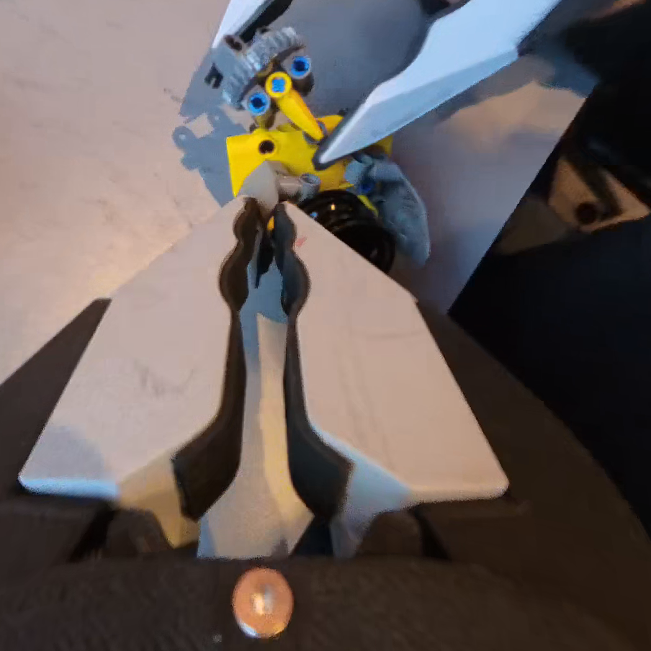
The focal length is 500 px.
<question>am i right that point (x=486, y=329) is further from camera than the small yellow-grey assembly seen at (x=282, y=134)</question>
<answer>Yes.</answer>
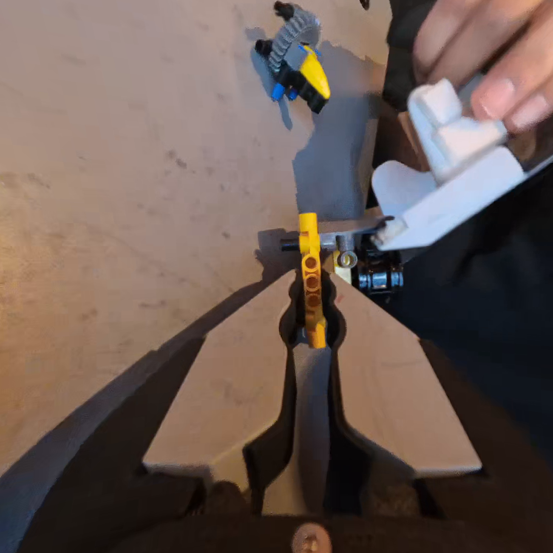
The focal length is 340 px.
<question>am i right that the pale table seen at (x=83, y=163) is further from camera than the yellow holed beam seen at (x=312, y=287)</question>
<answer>No.</answer>
